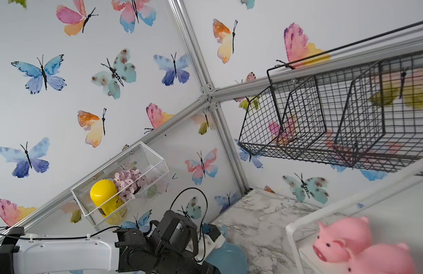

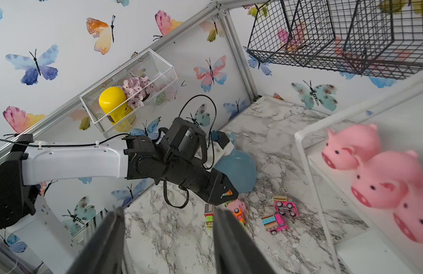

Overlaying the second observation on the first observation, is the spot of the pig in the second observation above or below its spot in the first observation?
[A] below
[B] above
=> [B]
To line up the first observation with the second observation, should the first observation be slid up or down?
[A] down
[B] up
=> [B]
